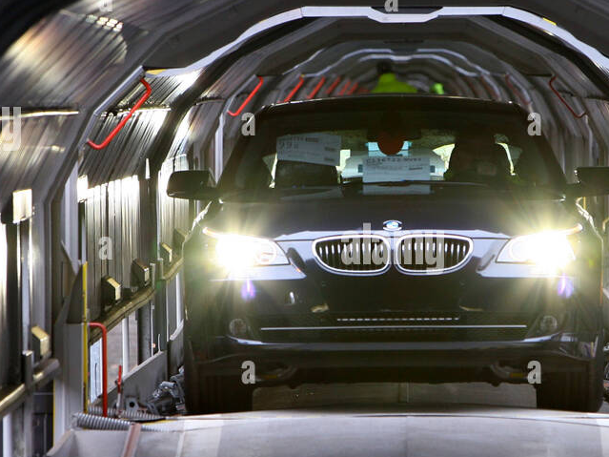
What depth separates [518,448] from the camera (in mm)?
7365

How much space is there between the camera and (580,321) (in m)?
7.31

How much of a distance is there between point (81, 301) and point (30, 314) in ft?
3.69

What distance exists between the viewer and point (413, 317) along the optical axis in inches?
283

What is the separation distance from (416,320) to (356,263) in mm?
396

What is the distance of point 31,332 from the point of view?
10058 mm

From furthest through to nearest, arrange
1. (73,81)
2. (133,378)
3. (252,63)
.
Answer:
(252,63) > (133,378) > (73,81)

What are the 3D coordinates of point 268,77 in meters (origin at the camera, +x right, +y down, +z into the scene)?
(-0.45, -1.88, 18.75)

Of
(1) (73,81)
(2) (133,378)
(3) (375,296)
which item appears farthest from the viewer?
(2) (133,378)

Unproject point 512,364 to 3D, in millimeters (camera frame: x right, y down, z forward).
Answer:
(1021, 669, 7250)

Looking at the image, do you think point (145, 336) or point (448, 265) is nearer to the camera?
point (448, 265)

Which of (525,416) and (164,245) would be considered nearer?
(525,416)

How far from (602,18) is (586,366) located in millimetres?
3433

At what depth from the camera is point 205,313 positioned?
7366 millimetres

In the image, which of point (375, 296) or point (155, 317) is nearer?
point (375, 296)

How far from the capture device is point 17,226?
9714mm

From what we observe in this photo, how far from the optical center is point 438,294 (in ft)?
23.6

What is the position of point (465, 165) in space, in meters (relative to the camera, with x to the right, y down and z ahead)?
(0.89, -0.35, 8.17)

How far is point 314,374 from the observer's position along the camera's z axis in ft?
24.3

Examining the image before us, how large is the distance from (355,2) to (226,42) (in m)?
0.99

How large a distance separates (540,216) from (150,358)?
812 cm

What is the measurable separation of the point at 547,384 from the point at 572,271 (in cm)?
85

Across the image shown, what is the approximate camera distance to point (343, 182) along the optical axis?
8.12 metres
